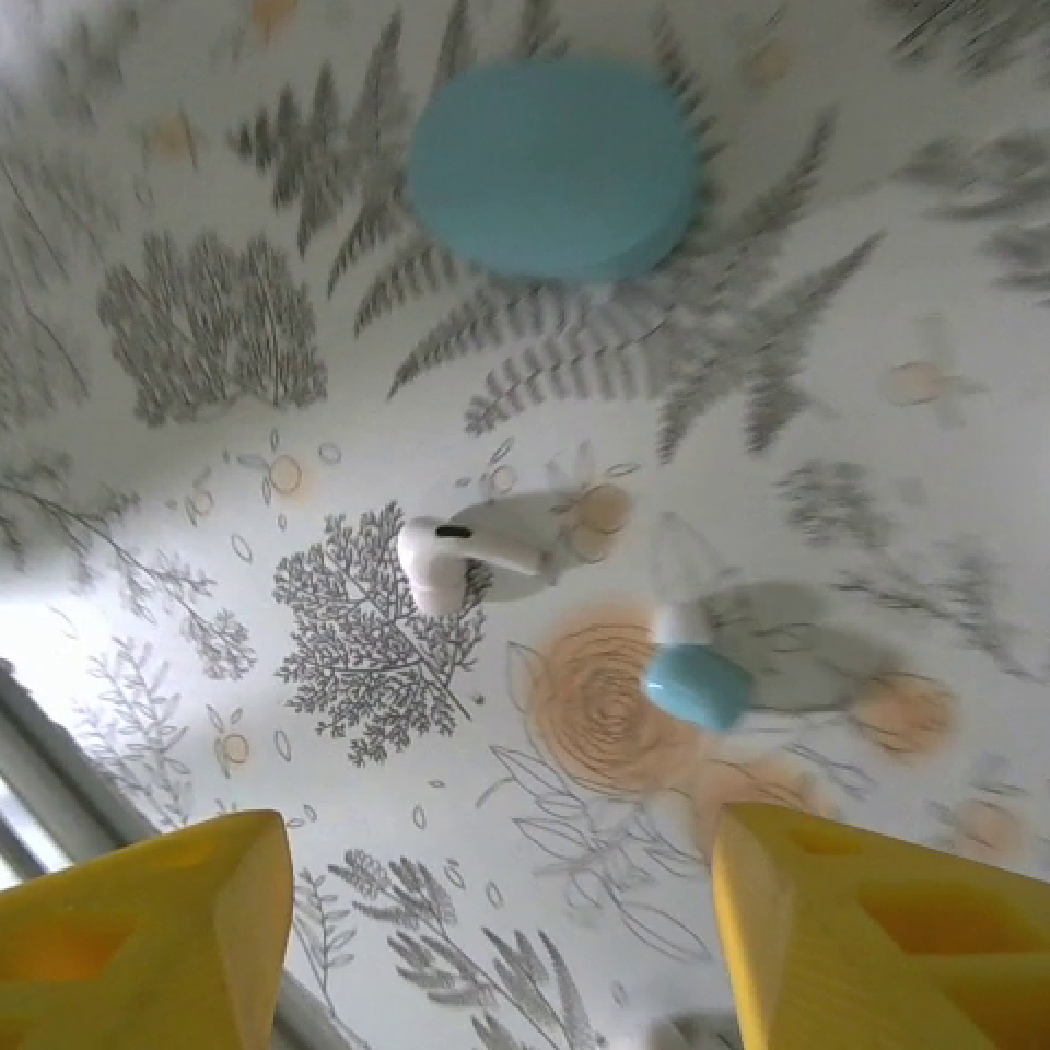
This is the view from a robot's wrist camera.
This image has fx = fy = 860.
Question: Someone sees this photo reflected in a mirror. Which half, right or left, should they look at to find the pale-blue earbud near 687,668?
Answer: Left

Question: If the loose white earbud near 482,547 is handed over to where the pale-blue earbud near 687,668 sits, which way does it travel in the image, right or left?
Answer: Right

